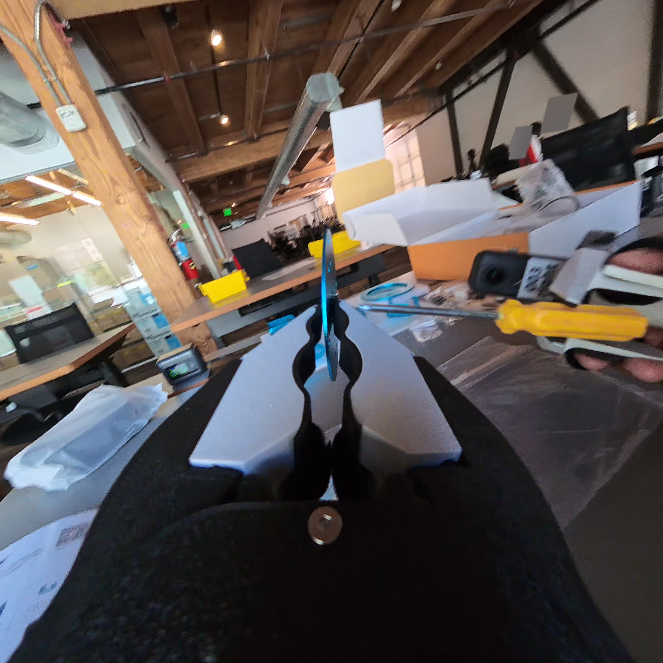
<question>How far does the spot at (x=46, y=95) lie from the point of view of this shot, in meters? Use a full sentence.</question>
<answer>The spot at (x=46, y=95) appears at a camera distance of 1.839 meters.</answer>
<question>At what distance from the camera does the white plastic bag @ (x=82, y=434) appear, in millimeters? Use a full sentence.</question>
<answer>The white plastic bag @ (x=82, y=434) appears at a camera distance of 369 millimeters.</answer>
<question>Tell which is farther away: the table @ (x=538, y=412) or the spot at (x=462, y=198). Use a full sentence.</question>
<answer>Depth comparison of the table @ (x=538, y=412) and the spot at (x=462, y=198): the farther is the spot at (x=462, y=198).</answer>
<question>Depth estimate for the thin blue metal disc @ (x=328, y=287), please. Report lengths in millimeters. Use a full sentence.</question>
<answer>Relative to the camera, the thin blue metal disc @ (x=328, y=287) sits at a depth of 130 millimeters.</answer>
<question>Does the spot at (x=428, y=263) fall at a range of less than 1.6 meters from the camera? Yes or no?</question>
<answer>Yes.</answer>
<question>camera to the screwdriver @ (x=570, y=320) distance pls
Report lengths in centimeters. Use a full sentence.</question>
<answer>In camera coordinates, the screwdriver @ (x=570, y=320) has a depth of 13.8 centimeters.</answer>
